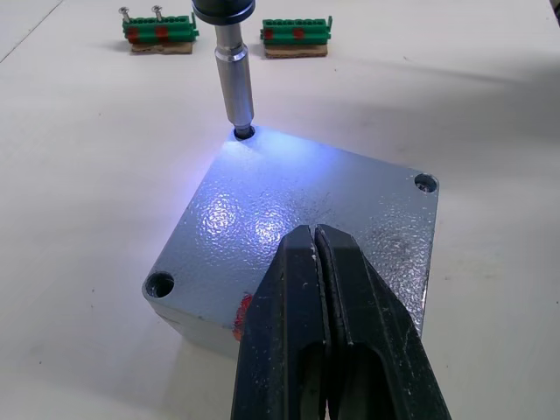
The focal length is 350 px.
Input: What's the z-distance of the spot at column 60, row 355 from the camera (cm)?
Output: Roughly 13.1 cm
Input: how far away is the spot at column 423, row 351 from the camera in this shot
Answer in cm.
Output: Roughly 6.0 cm
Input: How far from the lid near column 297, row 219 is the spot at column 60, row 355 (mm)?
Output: Roughly 108 mm
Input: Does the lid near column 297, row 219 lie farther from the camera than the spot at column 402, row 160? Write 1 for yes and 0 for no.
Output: 0
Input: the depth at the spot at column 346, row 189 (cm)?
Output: Roughly 11.6 cm
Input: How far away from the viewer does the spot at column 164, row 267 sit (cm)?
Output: Roughly 9.9 cm
